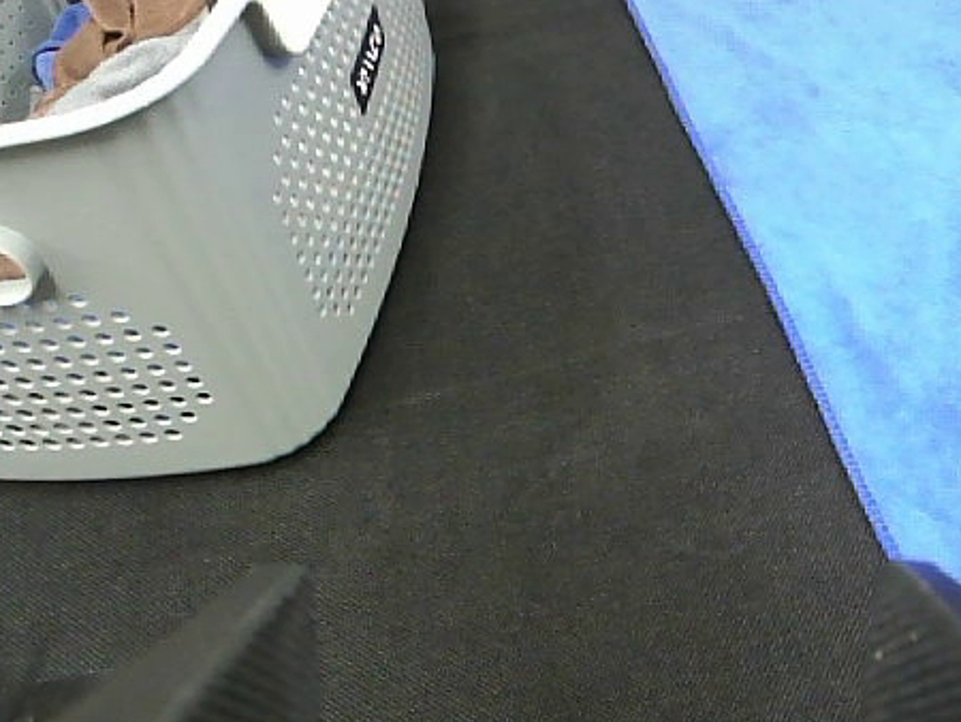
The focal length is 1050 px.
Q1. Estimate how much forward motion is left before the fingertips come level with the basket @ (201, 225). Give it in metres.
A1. about 0.249 metres

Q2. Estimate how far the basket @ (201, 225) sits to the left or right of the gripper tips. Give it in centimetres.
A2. left: 12.7 centimetres

